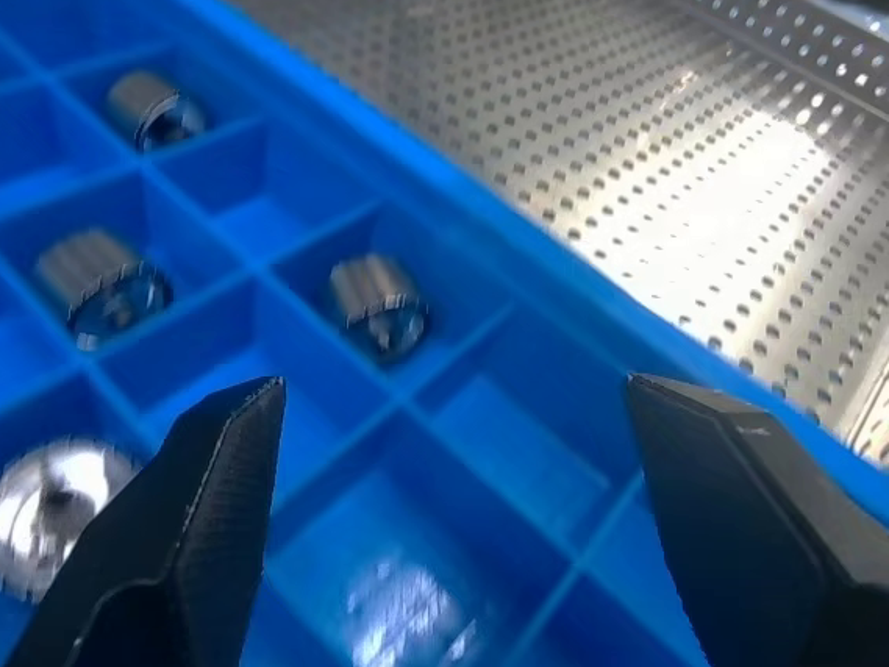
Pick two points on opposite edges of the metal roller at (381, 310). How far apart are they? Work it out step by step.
Actual size ≈ 3.3 cm
Edge pixels: (354, 259), (406, 355)
Apparent size = sqrt((406 - 354)^2 + (355 - 259)^2) = 109 px
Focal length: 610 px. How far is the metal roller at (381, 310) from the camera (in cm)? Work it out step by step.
Distance = focal length * actual size / apparent size = 610 * 3.3 / 109 = 18.5 cm
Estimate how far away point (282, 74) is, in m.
0.200
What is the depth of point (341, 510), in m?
0.162
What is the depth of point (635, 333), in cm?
15.4
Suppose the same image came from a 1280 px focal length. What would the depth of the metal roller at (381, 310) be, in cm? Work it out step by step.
Distance = focal length * actual size / apparent size = 1280 * 3.3 / 109 = 38.8 cm
